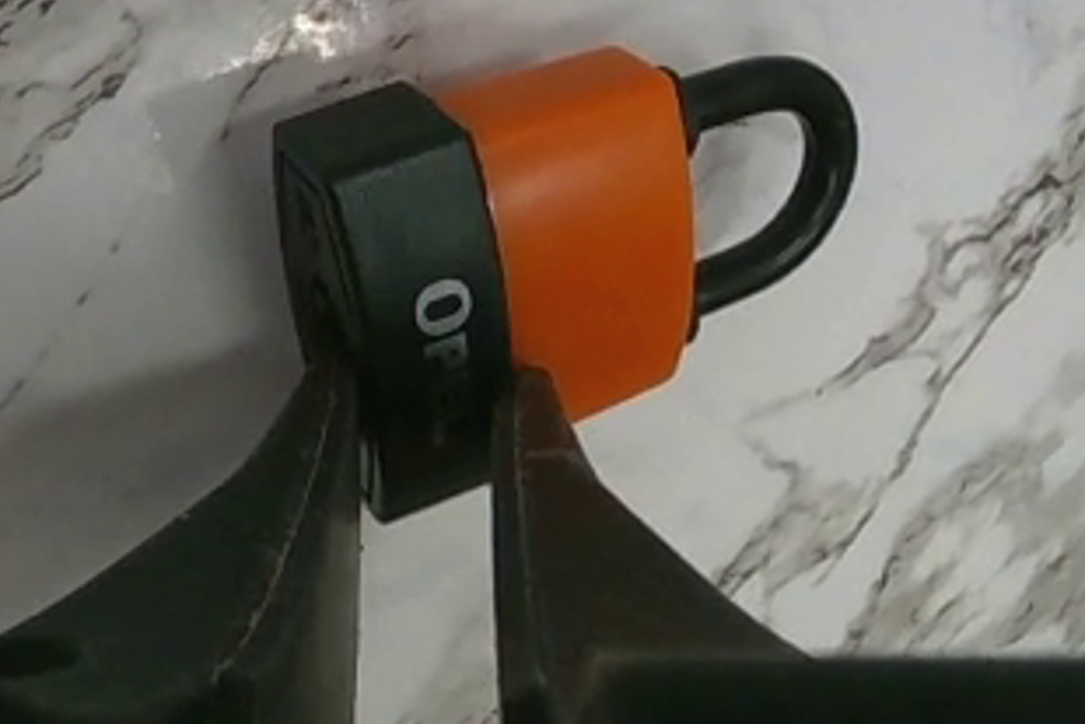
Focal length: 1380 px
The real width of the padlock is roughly 1.6 inches.
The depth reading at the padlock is 5.4 inches.
